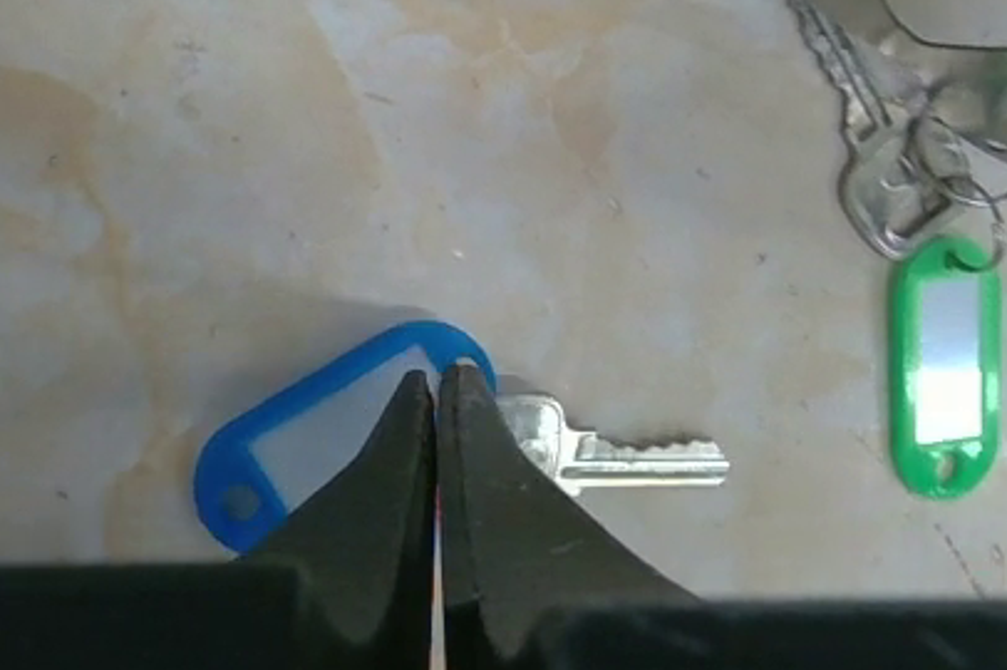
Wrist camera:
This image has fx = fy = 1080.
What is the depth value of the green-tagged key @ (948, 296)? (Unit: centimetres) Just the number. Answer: 19.4
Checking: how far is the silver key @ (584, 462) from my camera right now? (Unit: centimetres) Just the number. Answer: 18.0
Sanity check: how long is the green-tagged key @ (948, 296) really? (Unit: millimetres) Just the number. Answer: 49
